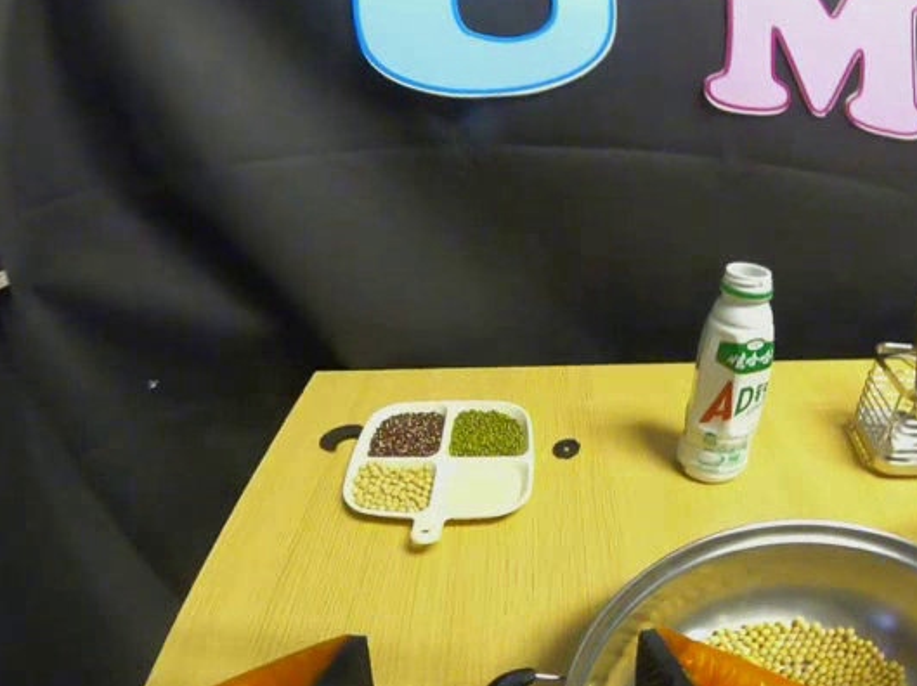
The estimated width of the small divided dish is 16.3cm.
